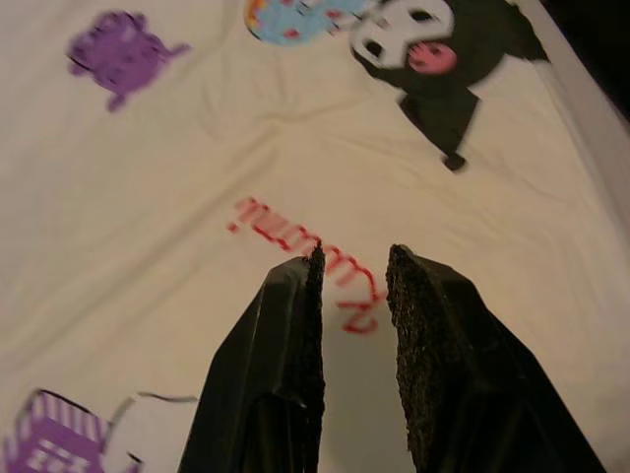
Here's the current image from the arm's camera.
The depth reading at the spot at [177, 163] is 29.3 cm.
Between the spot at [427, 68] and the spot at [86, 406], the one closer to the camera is the spot at [86, 406].
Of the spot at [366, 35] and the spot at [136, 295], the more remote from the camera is the spot at [366, 35].
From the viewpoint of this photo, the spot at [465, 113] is 28.4 cm away.
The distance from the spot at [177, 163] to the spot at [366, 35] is 18.2 cm.
